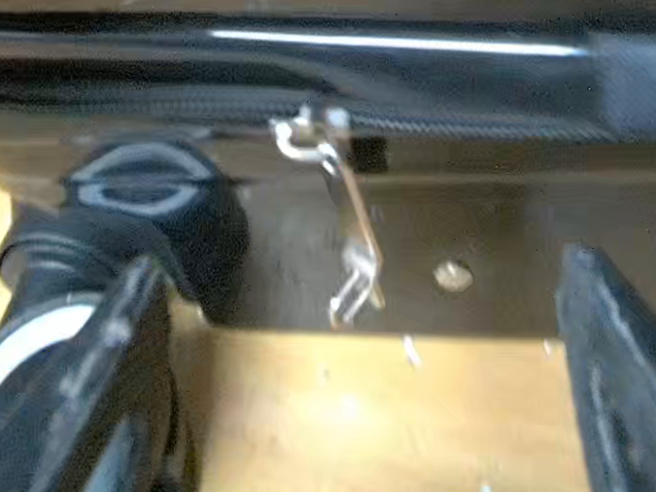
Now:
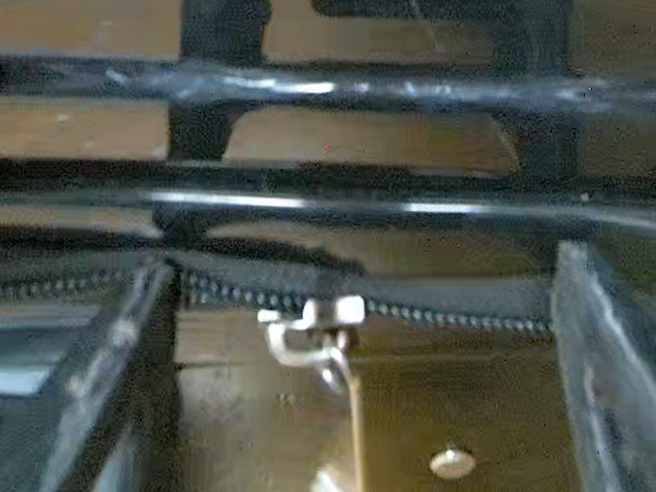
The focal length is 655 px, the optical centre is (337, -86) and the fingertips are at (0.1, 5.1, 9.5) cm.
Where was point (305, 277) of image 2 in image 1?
[314, 98]
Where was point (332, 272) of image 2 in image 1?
[335, 94]
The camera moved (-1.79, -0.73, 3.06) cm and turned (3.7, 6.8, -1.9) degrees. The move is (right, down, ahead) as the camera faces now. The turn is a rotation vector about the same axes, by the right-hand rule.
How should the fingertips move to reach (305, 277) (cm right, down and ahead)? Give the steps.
Same point in image 1: (314, 98)
Lens distortion: small
Corrected for the turn = (314, 98) rotated by (-3.7, -6.8, 1.9) degrees = (227, 145)
Shift in y = 145 - 277 = -132 px
Pixels from centre = 145 - (-86) = 231 px
Depth = (focal length * move down - pixels from centre * move ahead) / shift = (655 * (-0.73) - 231 * 3.06) / (-132) = (-478.15 - 706.86) / (-132) = -1185.01 / (-132) = 9.0 cm
Right of the camera ≈ -0.5 cm
Down from the camera ≈ 4.6 cm
Offset = (right, down, depth) - fingertips = (-0.5, 4.6, 9.0) - (0.1, 5.1, 9.5) = (-0.6, -0.5, -0.5) cm
Between the fingers? yes
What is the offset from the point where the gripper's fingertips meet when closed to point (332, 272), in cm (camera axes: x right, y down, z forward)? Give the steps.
Same point in image 1: (335, 94)
Lens distortion: small
Corrected for the turn = (335, 94) rotated by (-3.7, -6.8, 1.9) degrees = (249, 141)
Shift in y = 141 - 272 = -131 px
Pixels from centre = 141 - (-86) = 227 px
Depth = (focal length * move down - pixels from centre * move ahead) / shift = (655 * (-0.73) - 227 * 3.06) / (-131) = (-478.15 - 694.62) / (-131) = -1172.77 / (-131) = 9.0 cm
Right of the camera ≈ -0.1 cm
Down from the camera ≈ 4.6 cm
Offset = (right, down, depth) - fingertips = (-0.1, 4.6, 9.0) - (0.1, 5.1, 9.5) = (-0.2, -0.5, -0.5) cm
Between the fingers? yes
